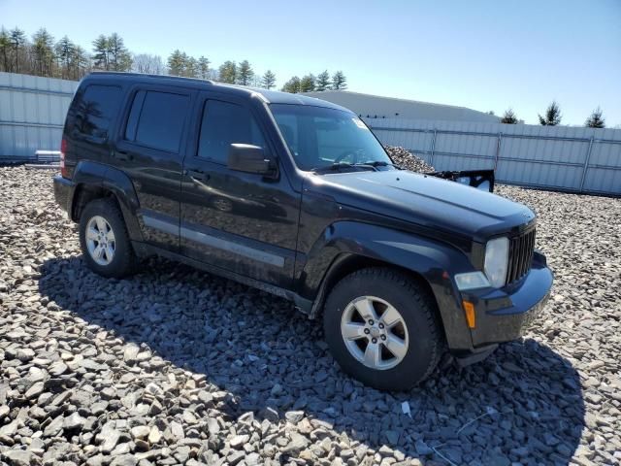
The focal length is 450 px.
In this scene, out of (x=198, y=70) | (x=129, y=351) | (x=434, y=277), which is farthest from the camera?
(x=198, y=70)

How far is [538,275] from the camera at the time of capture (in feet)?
11.8

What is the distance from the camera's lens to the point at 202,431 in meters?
2.71

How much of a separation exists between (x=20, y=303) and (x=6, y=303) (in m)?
0.11

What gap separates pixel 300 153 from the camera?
3734 mm

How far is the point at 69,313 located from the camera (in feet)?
13.3

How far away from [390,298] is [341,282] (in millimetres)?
422

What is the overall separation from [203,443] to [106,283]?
2.71 meters

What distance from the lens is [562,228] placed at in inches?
371

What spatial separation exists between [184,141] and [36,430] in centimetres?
257

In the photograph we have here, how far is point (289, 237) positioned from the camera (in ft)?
11.7

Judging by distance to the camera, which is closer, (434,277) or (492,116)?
(434,277)

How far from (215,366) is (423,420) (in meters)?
1.54

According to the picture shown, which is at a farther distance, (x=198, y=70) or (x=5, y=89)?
(x=198, y=70)

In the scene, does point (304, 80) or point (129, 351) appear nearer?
point (129, 351)

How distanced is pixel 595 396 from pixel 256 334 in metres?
2.68

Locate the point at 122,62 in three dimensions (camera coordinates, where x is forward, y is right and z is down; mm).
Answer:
(61375, -25461, -23093)

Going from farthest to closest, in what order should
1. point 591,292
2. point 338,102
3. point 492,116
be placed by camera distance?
point 492,116
point 338,102
point 591,292

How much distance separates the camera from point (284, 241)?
11.8ft

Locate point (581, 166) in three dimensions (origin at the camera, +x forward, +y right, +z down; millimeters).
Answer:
(18125, 10861, -2662)

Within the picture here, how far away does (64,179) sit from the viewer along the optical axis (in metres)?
5.18

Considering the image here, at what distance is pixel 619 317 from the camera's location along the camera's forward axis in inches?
191

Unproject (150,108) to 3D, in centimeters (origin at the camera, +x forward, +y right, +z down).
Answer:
(450, -159, -124)
